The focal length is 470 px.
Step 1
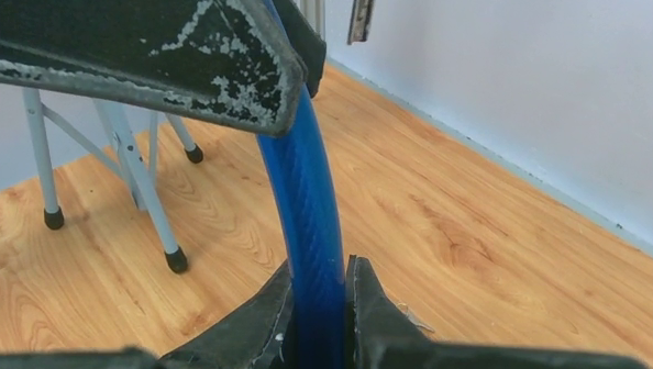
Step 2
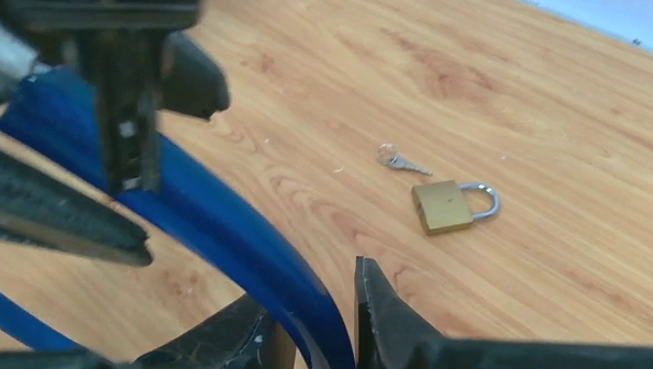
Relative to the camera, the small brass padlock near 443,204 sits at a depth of 31.7 cm.
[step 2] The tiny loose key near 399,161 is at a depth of 35.5 cm.
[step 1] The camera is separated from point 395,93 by 75.2 cm.
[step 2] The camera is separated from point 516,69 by 42.1 cm.
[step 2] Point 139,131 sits 6.4 cm from the camera.
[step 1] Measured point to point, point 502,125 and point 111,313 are 52.2 cm apart.
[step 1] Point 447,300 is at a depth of 46.6 cm.
